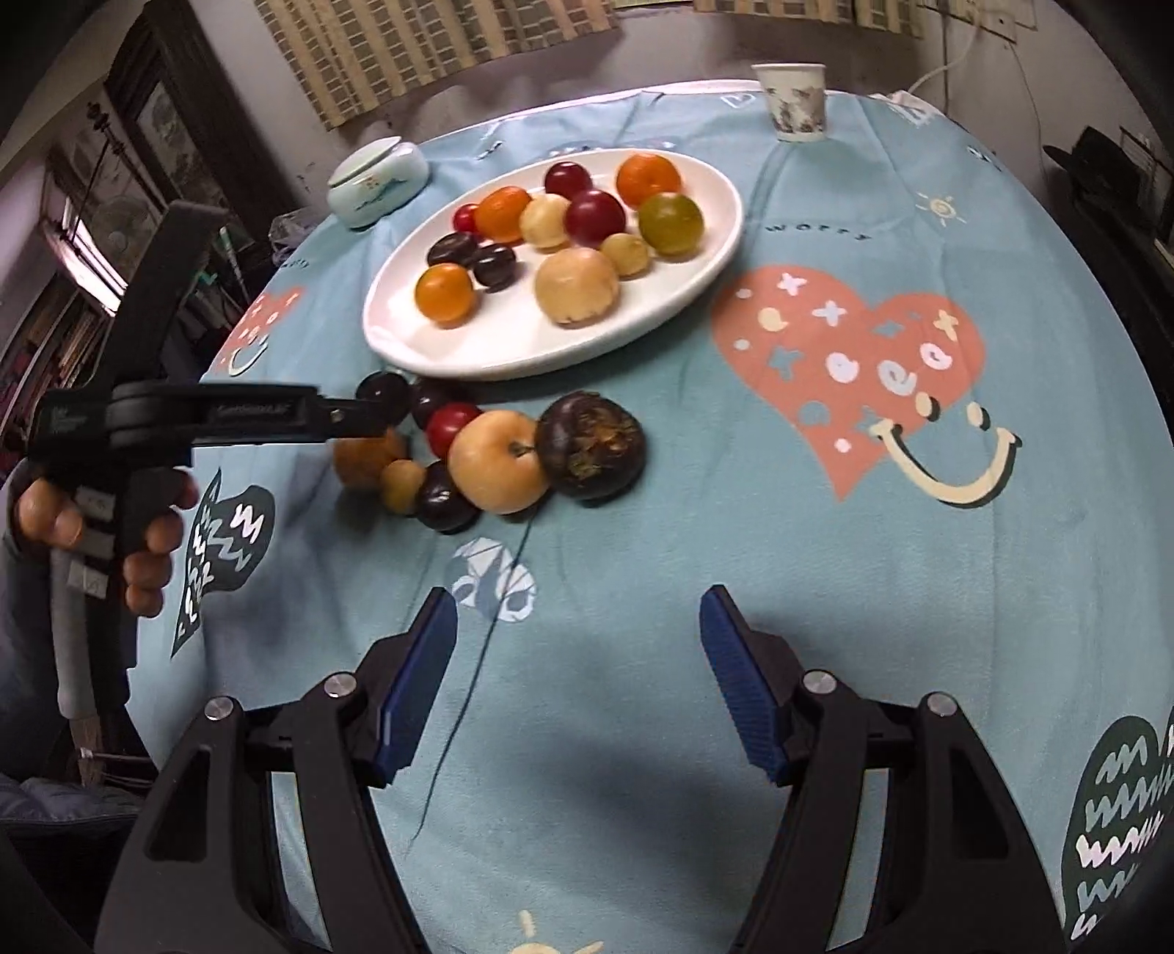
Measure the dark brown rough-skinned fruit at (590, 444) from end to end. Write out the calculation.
Real size ≈ 4.4 cm
Endpoints: (566, 396), (616, 495)
Apparent size = √((616 − 566)² + (495 − 396)²) = 111 px
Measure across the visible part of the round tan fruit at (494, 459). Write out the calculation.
Real size ≈ 4.2 cm
Endpoints: (485, 412), (506, 513)
Apparent size = √((506 − 485)² + (513 − 412)²) = 103 px
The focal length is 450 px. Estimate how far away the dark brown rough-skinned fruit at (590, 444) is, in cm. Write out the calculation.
Depth = focal length × real size / apparent size = 450 × 4.4 / 111 = 17.8 cm
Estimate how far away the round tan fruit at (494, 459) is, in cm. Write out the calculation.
Depth = focal length × real size / apparent size = 450 × 4.2 / 103 = 18.3 cm
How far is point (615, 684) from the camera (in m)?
0.151
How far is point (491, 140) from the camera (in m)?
0.478
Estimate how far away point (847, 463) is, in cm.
16.3
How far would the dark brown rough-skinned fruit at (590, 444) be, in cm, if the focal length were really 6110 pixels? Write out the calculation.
Depth = focal length × real size / apparent size = 6110 × 4.4 / 111 = 242.2 cm
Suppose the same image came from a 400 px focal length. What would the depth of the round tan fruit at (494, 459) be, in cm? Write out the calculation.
Depth = focal length × real size / apparent size = 400 × 4.2 / 103 = 16.3 cm
